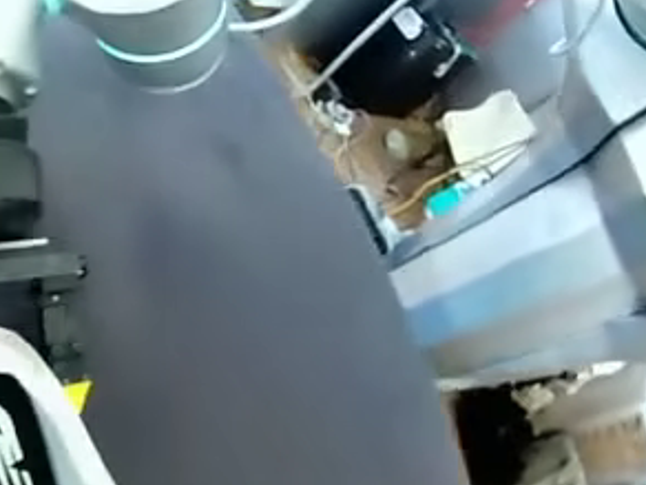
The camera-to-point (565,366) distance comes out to 28.6 inches.
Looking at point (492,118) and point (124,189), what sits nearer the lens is point (124,189).
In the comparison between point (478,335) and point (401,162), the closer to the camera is point (478,335).
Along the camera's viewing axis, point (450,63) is 79.6 inches out.
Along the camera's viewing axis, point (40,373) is 6.4 inches out.
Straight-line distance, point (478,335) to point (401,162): 64.0 inches.
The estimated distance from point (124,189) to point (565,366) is 29.2 inches.
